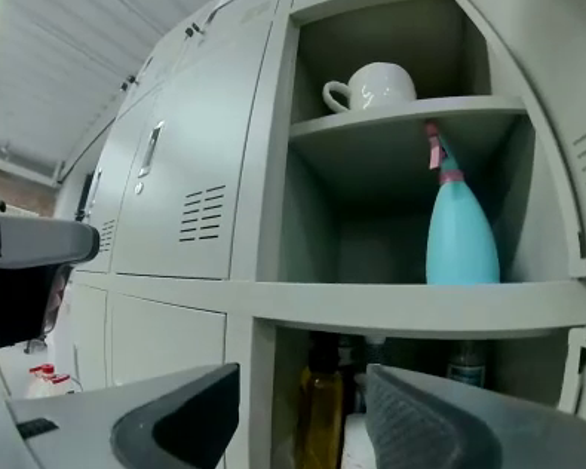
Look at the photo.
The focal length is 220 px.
Question: Could you tell me how far apart the spot at pixel (x=364, y=309) and the spot at pixel (x=373, y=297) really are?
Answer: Approximately 0.010 m.

Question: how far away is the spot at pixel (x=137, y=348) from the camera in this shot
Answer: Approximately 0.247 m.

Question: 0.2 m — is the spot at pixel (x=459, y=313) closer than that to the camera?
Answer: Yes.

Question: Which one is closer up, the spot at pixel (x=306, y=288) or the spot at pixel (x=233, y=410)?
Answer: The spot at pixel (x=233, y=410).

Question: Give the depth of the spot at pixel (x=364, y=309) relative to the camera.
Answer: Approximately 0.143 m.

